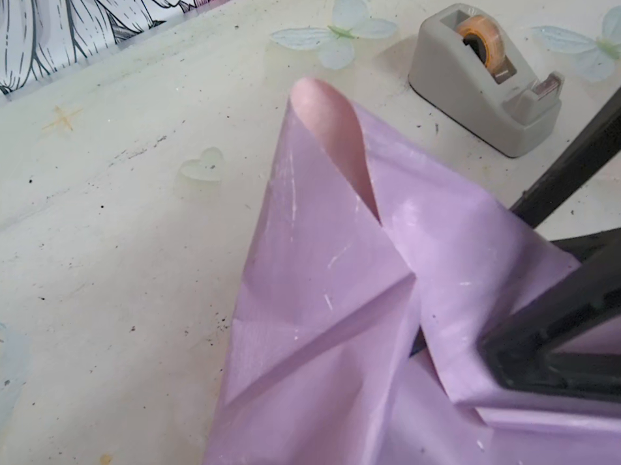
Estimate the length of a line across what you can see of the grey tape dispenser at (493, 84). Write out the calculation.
Physical span ≈ 12.4 cm
Endpoints: (418, 29), (553, 128)
Span in pixels = √((553 − 418)² + (128 − 29)²) = 167 px
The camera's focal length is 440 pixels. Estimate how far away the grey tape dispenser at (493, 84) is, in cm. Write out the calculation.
Distance from the camera = focal length × physical span ÷ span in pixels = 440 × 12.4 ÷ 167 = 32.7 cm
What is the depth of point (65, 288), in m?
0.285
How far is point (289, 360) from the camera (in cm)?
10.6
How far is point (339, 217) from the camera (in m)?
0.104
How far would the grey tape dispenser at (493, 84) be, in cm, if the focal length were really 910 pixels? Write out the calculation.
Distance from the camera = focal length × physical span ÷ span in pixels = 910 × 12.4 ÷ 167 = 67.6 cm
